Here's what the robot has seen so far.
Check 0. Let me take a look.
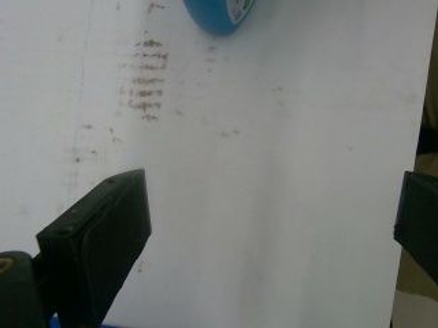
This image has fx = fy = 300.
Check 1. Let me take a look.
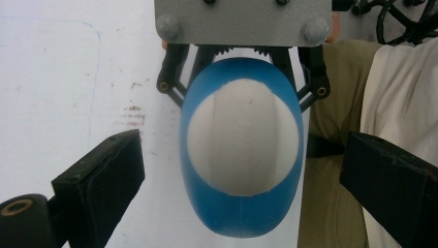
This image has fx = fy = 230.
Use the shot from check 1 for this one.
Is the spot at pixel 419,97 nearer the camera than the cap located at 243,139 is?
no

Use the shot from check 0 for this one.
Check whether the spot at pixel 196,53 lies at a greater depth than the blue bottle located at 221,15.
yes

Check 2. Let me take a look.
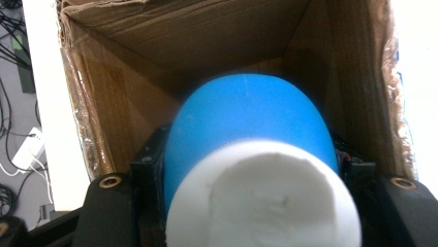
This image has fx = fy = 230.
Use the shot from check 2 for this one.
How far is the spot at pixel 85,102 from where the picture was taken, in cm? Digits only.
7.8

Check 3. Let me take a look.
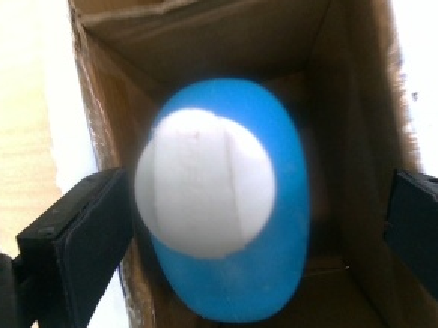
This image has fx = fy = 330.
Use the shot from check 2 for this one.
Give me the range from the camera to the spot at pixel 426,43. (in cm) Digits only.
20.3

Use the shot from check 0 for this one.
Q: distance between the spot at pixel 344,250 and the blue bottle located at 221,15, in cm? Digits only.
21.4

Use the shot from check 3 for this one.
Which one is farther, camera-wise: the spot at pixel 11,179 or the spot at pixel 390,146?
spot at pixel 11,179

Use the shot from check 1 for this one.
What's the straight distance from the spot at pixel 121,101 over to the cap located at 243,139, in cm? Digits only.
29.4

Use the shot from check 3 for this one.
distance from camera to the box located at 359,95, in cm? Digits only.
12.8

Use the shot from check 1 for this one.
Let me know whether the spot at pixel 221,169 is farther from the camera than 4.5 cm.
yes

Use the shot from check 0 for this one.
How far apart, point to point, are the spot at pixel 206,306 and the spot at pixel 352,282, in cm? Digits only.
13.0

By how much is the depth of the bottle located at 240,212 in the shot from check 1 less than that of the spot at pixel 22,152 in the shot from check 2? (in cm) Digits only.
99.0

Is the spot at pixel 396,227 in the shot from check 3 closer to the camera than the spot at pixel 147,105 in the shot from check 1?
yes

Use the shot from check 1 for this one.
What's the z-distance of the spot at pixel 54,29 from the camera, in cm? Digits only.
32.0

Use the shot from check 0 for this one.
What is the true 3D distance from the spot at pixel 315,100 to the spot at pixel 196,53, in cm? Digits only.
11.2

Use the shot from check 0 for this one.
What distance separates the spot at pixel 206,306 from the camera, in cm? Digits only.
26.5

